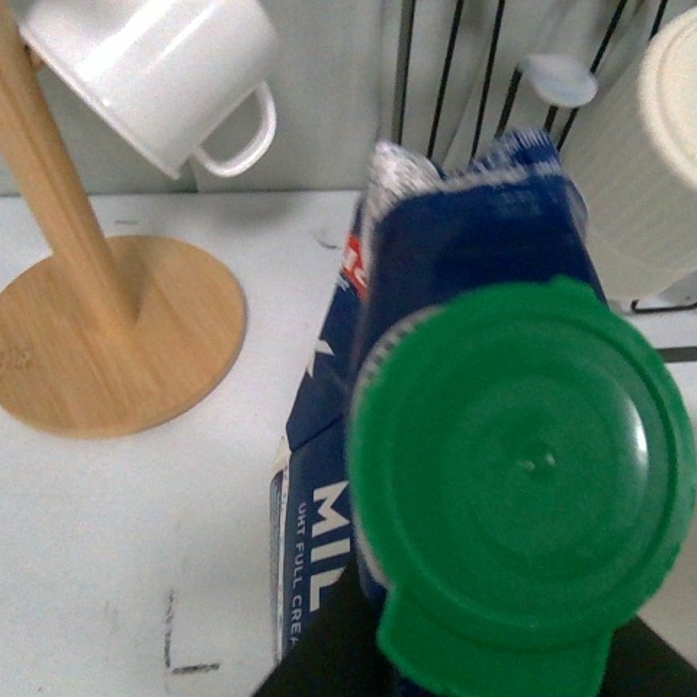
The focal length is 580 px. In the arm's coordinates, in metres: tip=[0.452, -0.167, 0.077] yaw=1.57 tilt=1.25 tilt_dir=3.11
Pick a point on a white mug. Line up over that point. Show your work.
White mug: pixel (160, 66)
Going straight down, the gripper lands at: (440, 479)
Gap right in the picture ≈ -0.086 m
Gap up in the picture ≈ 0.145 m
Picture right, in the arm's axes = (cos(yaw), sin(yaw)) = (cos(1.57), sin(1.57)) = (0.001, 1.000)
Picture up, in the arm's axes = (-sin(yaw), cos(yaw)) = (-1.000, 0.001)
Move = gap right × picture right + gap up × picture up = -0.086 × (0.001, 1.000) + 0.145 × (-1.000, 0.001) = (-0.145, -0.086) m
New position = tip + move = (0.452, -0.167) + (-0.145, -0.086) = (0.307, -0.253) m
Distance to move = √((-0.145)² + (-0.086)²) = 0.169 m
Already lined up (within 0.02 m)? 0.169 ≥ 0.02, so no
